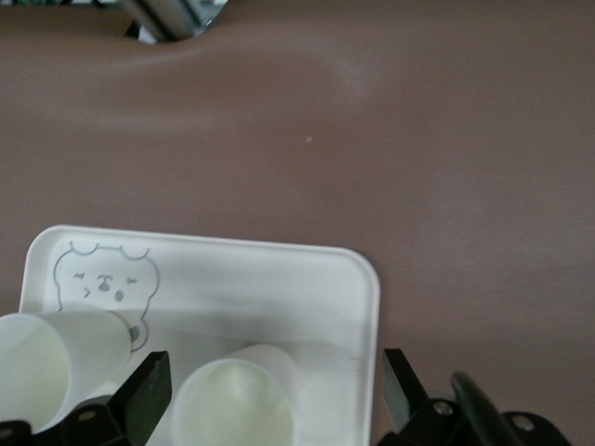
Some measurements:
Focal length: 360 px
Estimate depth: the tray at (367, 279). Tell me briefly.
Estimated at 27.9 centimetres.
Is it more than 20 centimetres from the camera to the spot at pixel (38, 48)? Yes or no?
Yes
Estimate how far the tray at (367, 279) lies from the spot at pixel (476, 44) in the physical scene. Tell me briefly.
21.0 centimetres or so.
